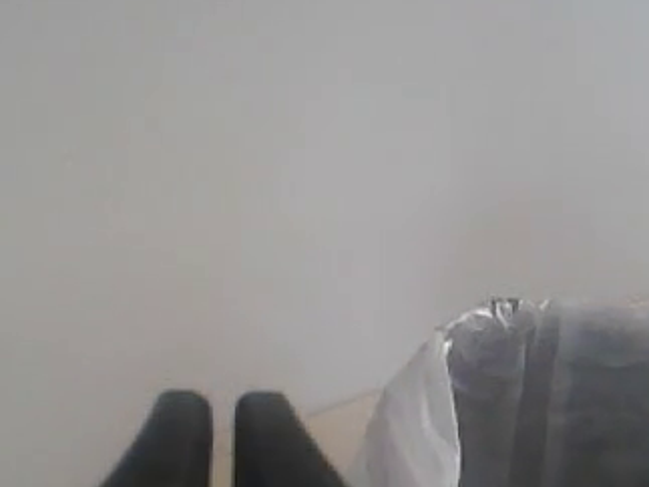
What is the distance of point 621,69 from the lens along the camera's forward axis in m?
0.86

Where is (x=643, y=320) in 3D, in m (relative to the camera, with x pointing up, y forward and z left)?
(-0.042, 0.562, -0.173)

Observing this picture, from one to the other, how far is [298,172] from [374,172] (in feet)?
0.24

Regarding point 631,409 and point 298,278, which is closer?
point 631,409

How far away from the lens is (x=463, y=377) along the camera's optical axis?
53.8 centimetres

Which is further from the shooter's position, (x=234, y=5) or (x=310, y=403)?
(x=310, y=403)

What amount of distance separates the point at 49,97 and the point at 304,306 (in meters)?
0.29

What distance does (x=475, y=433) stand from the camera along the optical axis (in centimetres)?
55.6

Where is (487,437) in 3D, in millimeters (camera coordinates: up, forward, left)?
(-107, 560, -89)

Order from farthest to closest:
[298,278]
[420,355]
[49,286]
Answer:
[298,278], [49,286], [420,355]

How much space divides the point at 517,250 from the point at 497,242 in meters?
0.03

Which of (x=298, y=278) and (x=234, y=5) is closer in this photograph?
(x=234, y=5)

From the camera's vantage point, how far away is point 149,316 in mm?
682

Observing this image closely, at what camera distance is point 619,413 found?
1.885ft

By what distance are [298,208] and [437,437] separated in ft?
1.02

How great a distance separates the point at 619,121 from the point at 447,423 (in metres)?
0.53

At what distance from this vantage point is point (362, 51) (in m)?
0.68

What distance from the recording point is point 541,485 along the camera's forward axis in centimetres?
58.4

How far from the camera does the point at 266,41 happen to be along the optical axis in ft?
2.06

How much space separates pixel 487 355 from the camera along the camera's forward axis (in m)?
0.55

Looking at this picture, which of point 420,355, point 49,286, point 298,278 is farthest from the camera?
point 298,278

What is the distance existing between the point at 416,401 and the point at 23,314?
0.921 ft

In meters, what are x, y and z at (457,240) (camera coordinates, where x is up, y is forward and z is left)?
(0.003, 0.848, -0.111)
